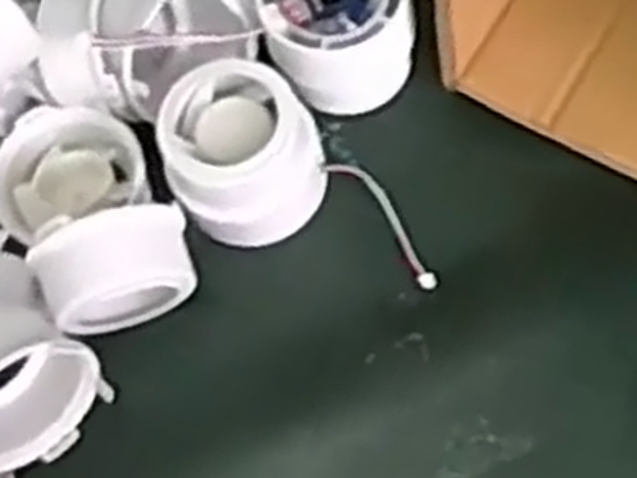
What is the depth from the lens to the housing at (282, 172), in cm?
42.6
